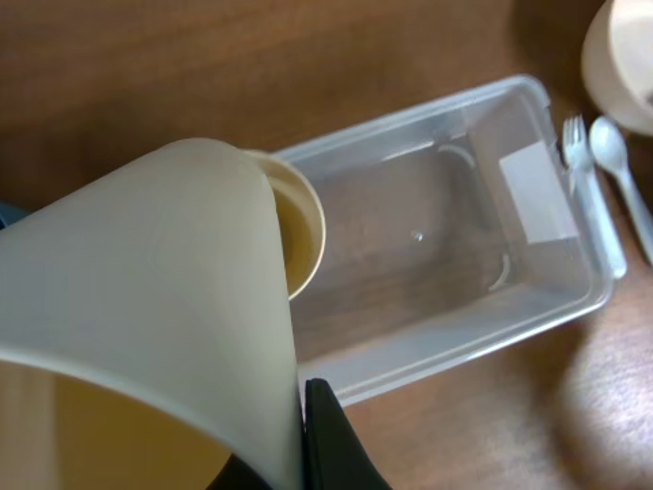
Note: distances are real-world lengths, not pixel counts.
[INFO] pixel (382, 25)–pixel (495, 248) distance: 25 centimetres.
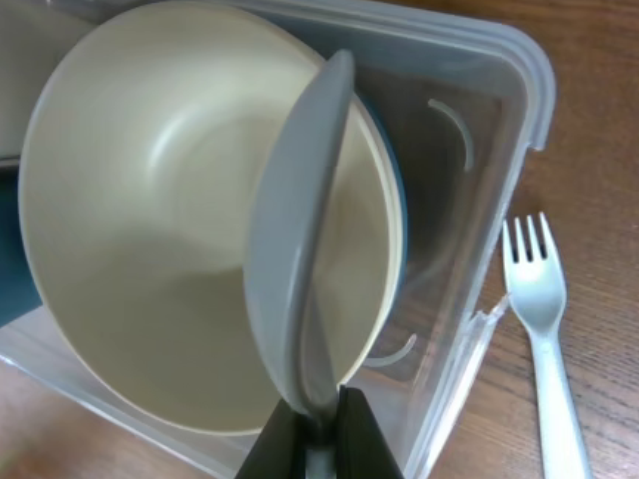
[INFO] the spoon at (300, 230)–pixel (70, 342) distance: 18 centimetres.
